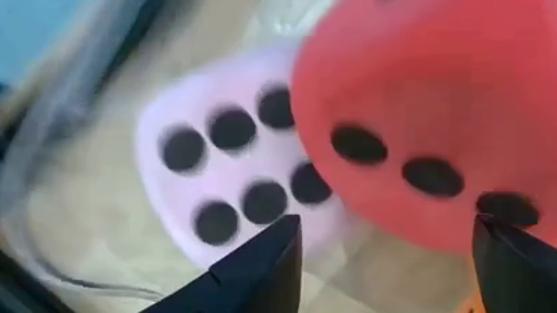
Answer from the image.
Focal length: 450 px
From the pale pink die at pixel <234, 166> to the red die at pixel <462, 68> it is 0.10m.
Pixel <190, 180> is at a depth of 0.18m.
The camera sees the red die at pixel <462, 68> at a depth of 0.09m.
The range from the camera to pixel <518, 261> is 0.08m.
The estimated depth of the pale pink die at pixel <234, 166> from the camera is 0.17m.
